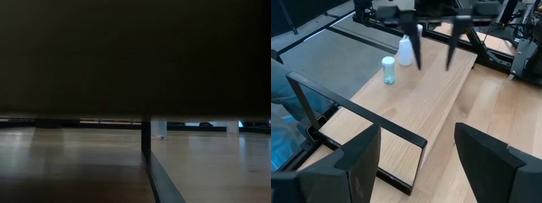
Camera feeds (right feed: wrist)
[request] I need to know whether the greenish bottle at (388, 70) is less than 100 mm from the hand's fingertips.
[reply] no
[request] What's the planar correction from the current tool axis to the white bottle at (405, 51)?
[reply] That's 13 mm to the left and 13 mm up.
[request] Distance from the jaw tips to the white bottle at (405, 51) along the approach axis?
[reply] 365 mm forward.
